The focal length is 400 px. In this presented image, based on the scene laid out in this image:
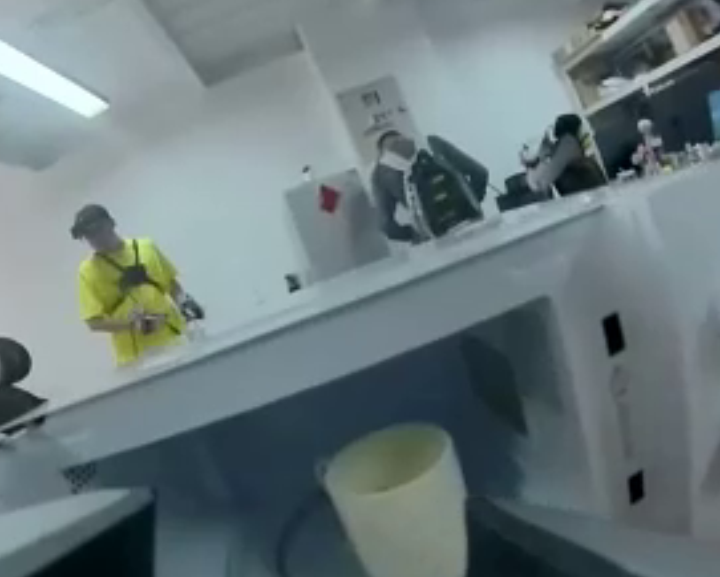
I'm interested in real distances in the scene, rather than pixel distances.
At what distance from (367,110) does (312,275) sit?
4.384ft

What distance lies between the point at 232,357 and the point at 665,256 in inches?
8.17

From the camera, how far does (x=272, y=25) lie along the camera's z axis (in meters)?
2.83

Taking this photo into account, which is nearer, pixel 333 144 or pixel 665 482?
pixel 665 482

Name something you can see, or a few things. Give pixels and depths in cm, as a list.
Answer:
- cream cup (394, 503): 21.8 cm

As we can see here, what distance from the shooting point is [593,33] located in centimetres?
259.7

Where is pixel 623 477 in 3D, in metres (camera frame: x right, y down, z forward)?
(0.163, 0.113, 0.211)

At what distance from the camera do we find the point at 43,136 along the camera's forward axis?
2.70 meters

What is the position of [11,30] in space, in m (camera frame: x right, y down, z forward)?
(-1.919, -1.499, 1.545)

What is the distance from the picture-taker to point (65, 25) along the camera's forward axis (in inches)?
69.25

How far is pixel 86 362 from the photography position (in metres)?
2.98

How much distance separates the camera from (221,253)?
3029 mm

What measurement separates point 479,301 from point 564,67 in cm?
384.8

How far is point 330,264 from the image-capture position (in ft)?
8.35

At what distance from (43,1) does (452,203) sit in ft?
7.99

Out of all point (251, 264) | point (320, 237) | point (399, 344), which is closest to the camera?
point (399, 344)

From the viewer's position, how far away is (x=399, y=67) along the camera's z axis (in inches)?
113.82
